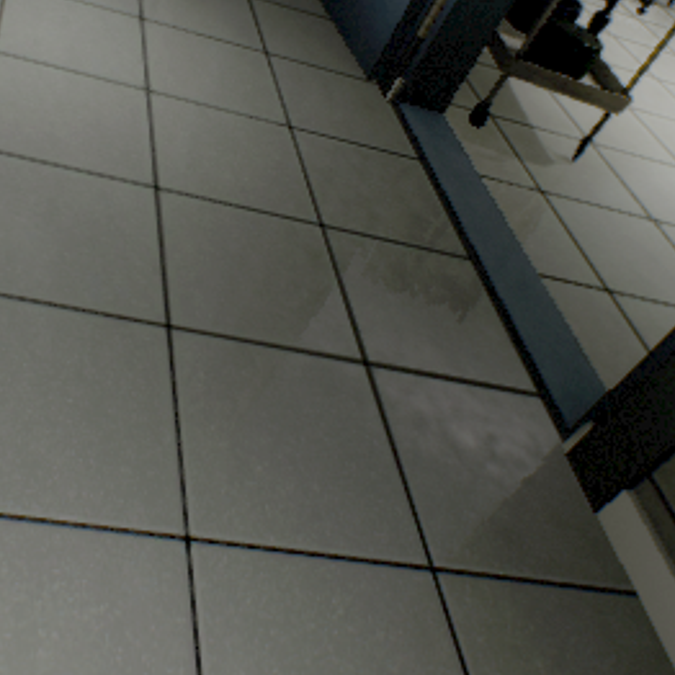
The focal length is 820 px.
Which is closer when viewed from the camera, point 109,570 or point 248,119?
point 109,570

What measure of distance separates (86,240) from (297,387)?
0.60 meters

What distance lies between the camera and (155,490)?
5.12 ft

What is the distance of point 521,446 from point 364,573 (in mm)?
623

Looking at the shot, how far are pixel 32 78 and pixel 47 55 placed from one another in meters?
0.16

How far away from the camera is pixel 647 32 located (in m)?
5.54

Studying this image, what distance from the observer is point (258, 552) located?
159 centimetres

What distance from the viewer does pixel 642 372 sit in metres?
2.06

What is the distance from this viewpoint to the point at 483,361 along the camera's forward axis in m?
2.30

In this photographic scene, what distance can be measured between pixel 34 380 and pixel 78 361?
0.11m

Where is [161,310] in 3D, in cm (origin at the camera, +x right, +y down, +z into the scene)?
(-41, -6, 187)

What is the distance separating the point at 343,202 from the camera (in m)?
2.53

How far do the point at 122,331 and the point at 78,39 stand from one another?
1259 mm

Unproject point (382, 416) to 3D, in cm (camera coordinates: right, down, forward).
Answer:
(8, 16, 199)

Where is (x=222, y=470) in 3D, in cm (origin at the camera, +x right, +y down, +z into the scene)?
(-23, 25, 167)

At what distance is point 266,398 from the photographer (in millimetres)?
1849

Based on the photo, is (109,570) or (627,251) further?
(627,251)

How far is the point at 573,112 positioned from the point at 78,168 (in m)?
2.60

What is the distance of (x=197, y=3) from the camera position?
307 cm

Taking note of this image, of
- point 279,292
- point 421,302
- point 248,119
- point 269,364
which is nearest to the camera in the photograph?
point 269,364

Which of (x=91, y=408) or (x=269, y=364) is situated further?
(x=269, y=364)

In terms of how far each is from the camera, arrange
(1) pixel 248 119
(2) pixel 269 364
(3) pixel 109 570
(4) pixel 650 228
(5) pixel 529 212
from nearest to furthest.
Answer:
(3) pixel 109 570 < (2) pixel 269 364 < (1) pixel 248 119 < (5) pixel 529 212 < (4) pixel 650 228

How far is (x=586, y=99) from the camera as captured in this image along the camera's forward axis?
3.27m
